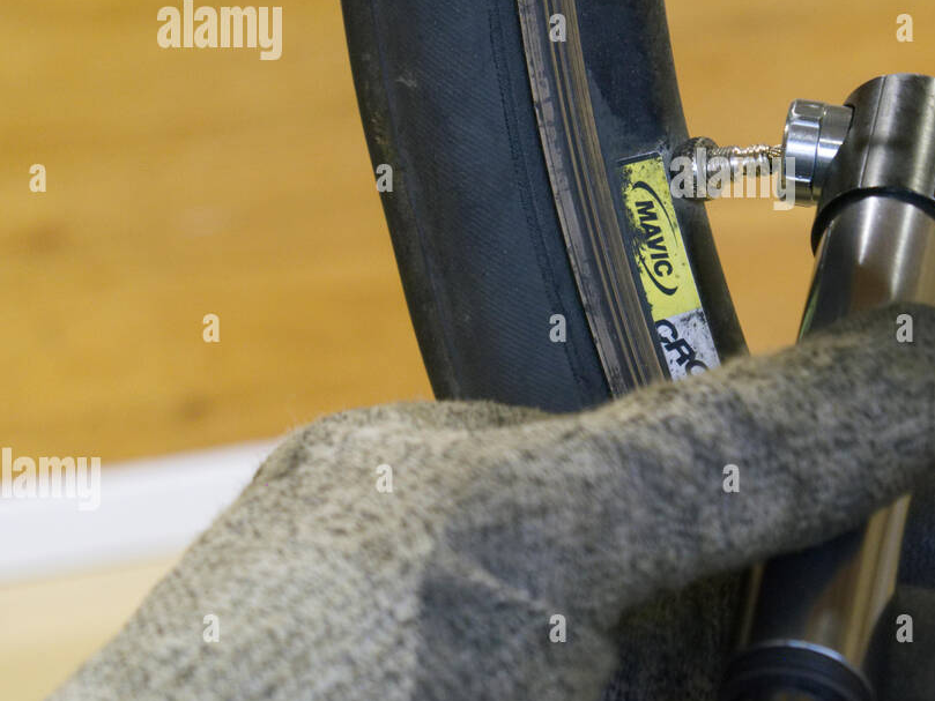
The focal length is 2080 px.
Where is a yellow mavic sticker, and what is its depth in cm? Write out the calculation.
Position in the image: (657, 240)
Endpoints: (638, 159), (674, 314)
Apparent size = √((674 - 638)² + (314 - 159)²) = 159 px
Physical size ≈ 2.9 cm
Depth = focal length · physical size / apparent size = 2080 · 2.9 / 159 = 37.9 cm
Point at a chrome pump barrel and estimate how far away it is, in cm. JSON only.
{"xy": [862, 265], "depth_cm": 32.0}
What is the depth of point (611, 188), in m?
0.378
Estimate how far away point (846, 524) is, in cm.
29.3
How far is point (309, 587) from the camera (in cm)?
29.2
